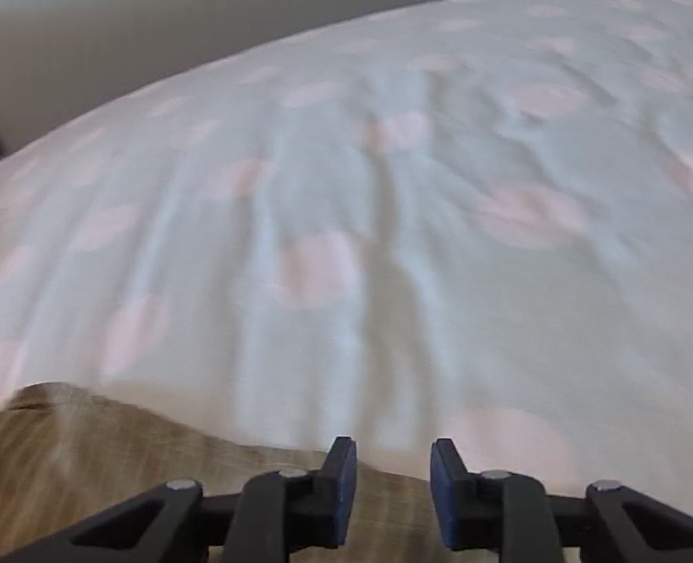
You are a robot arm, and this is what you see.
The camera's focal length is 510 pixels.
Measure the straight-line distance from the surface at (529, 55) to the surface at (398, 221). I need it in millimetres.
341 mm
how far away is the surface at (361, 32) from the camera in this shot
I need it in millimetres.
755 mm
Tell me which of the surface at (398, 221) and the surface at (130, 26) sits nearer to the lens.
The surface at (398, 221)
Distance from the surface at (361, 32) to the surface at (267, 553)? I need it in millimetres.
819 mm
